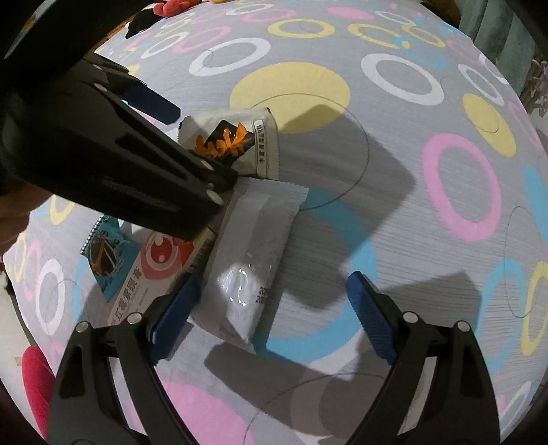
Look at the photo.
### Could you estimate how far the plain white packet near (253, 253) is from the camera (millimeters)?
Approximately 113 millimeters

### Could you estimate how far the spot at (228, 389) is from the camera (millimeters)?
Approximately 98 millimeters

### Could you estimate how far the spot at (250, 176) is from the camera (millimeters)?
Approximately 136 millimeters

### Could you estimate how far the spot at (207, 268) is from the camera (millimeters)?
Approximately 112 millimeters

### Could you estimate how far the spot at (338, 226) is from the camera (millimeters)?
Approximately 125 millimeters

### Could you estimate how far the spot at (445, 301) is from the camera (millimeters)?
Approximately 98 millimeters

